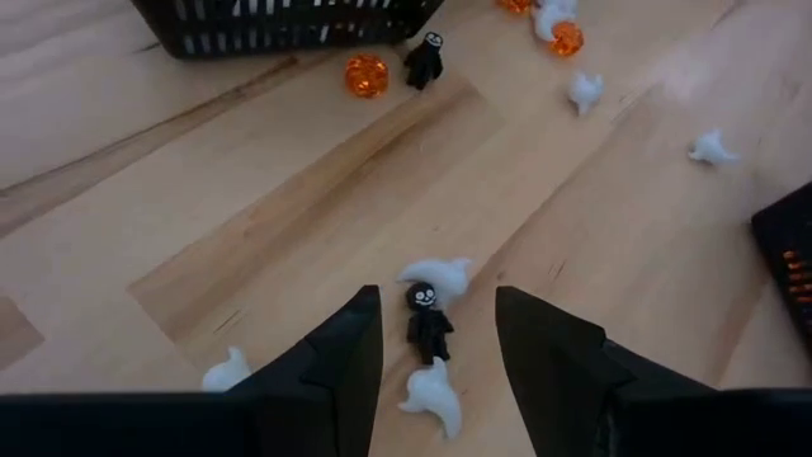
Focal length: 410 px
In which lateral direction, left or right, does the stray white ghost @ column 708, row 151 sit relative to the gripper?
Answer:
right
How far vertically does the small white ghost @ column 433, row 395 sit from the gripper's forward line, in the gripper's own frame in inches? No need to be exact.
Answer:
down by 3
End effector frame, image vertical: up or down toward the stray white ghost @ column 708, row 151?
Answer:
up
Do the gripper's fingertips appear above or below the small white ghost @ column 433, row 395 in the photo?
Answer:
above
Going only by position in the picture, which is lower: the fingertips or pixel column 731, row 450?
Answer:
pixel column 731, row 450
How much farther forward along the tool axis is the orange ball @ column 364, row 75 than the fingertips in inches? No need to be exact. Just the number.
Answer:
5
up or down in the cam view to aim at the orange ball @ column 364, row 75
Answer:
up
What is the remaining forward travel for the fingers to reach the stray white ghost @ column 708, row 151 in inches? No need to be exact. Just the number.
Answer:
7
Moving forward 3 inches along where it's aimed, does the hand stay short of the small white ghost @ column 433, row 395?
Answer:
no
